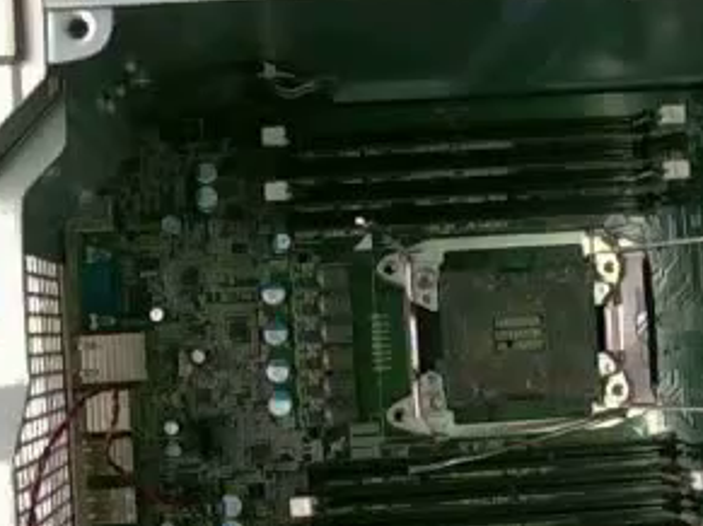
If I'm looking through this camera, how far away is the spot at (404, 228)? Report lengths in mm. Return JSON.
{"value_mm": 366}
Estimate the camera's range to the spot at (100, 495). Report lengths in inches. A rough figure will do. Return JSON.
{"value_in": 13}
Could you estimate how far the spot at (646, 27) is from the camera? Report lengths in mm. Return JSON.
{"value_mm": 277}
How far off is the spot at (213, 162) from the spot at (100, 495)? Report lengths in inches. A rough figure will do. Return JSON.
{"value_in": 5}
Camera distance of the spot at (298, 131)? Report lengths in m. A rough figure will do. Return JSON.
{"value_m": 0.36}
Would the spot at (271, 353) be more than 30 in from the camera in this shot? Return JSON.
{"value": false}
